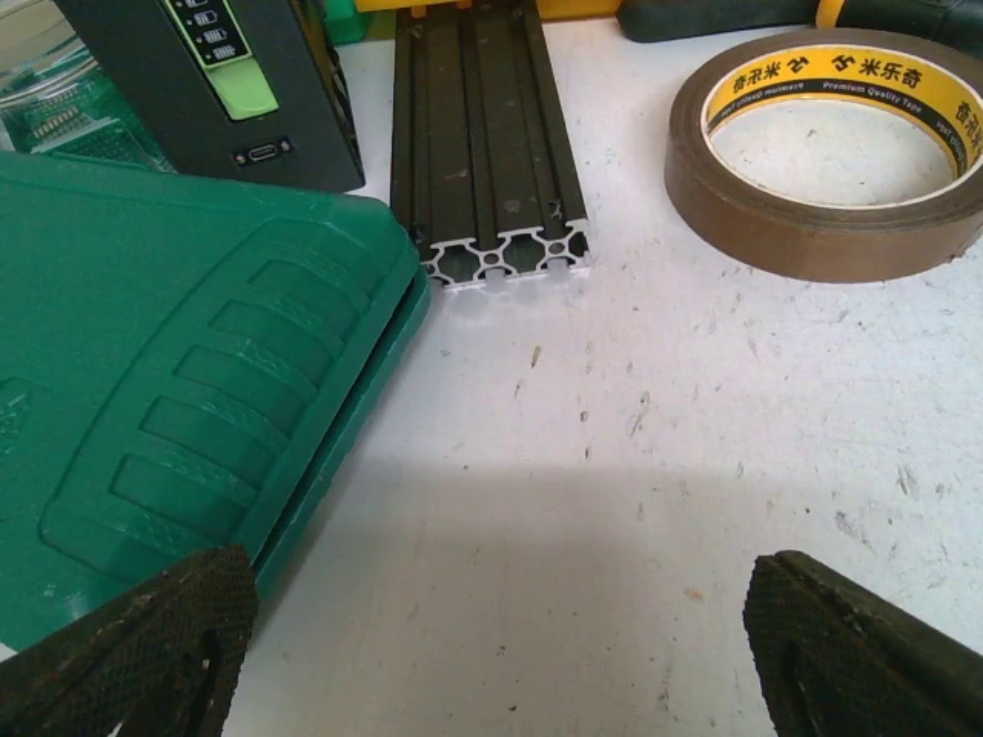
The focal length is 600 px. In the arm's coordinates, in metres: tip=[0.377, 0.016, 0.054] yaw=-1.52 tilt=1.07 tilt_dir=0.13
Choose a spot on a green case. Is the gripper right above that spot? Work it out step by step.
Green case: pixel (206, 333)
Going straight down, the gripper lands at: (537, 646)
Gap right in the image ≈ -0.066 m
Gap up in the image ≈ 0.056 m
Image right, in the arm's axes = (cos(yaw), sin(yaw)) = (cos(-1.52), sin(-1.52)) = (0.051, -0.999)
Image up, in the arm's axes = (-sin(yaw), cos(yaw)) = (0.999, 0.051)
Move = gap right × image right + gap up × image up = -0.066 × (0.051, -0.999) + 0.056 × (0.999, 0.051) = (0.053, 0.069) m
New position = tip + move = (0.377, 0.016) + (0.053, 0.069) = (0.430, 0.085) m
Distance to move = √(0.053² + 0.069²) = 0.087 m
Lined up (within 0.02 m)? 0.087 ≥ 0.02, so no
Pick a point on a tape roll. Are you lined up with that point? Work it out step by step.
Tape roll: pixel (919, 80)
Going straight down, the gripper lands at: (537, 646)
Gap right in the image ≈ 0.131 m
Gap up in the image ≈ 0.160 m
Image right, in the arm's axes = (cos(yaw), sin(yaw)) = (cos(-1.52), sin(-1.52)) = (0.051, -0.999)
Image up, in the arm's axes = (-sin(yaw), cos(yaw)) = (0.999, 0.051)
Move = gap right × image right + gap up × image up = 0.131 × (0.051, -0.999) + 0.160 × (0.999, 0.051) = (0.167, -0.123) m
New position = tip + move = (0.377, 0.016) + (0.167, -0.123) = (0.544, -0.107) m
Distance to move = √(0.167² + (-0.123)²) = 0.207 m
Lined up (within 0.02 m)? 0.207 ≥ 0.02, so no
